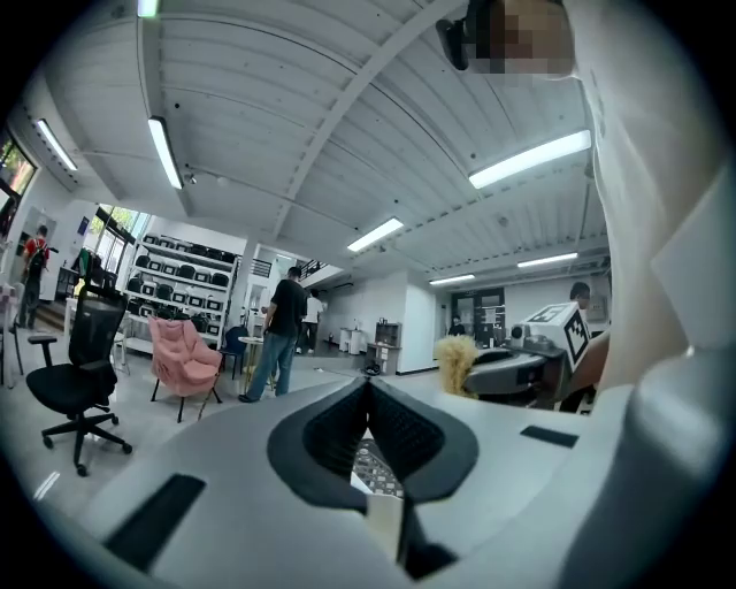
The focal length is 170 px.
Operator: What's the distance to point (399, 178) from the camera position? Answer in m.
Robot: 1.92m.
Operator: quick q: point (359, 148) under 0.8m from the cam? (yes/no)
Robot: No.
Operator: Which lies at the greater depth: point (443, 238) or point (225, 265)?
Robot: Point (443, 238).
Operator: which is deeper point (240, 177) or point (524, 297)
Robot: Point (524, 297).
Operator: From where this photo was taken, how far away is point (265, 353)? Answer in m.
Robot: 1.82m.
